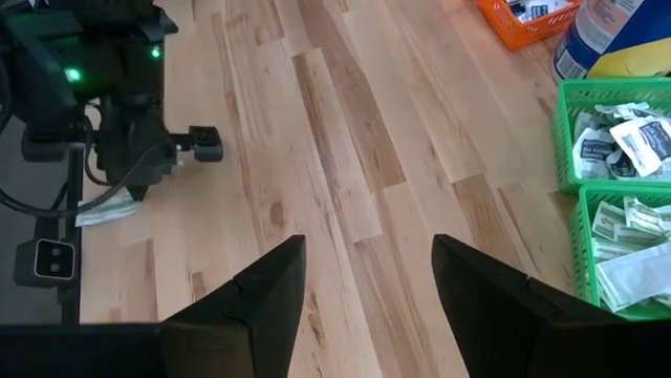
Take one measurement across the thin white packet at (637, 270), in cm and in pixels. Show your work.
Actual span ≈ 3.5 cm
Opposite edges: (632, 254), (645, 298)
Span in pixels = √((645 − 632)² + (298 − 254)²) = 46 px
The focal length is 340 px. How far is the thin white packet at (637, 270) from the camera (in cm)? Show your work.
Depth = focal length × actual span ÷ span in pixels = 340 × 3.5 ÷ 46 = 25.9 cm
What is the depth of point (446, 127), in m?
0.40
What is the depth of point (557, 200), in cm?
35.3
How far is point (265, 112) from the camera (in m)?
0.45
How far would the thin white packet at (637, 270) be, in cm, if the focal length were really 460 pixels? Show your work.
Depth = focal length × actual span ÷ span in pixels = 460 × 3.5 ÷ 46 = 35.0 cm
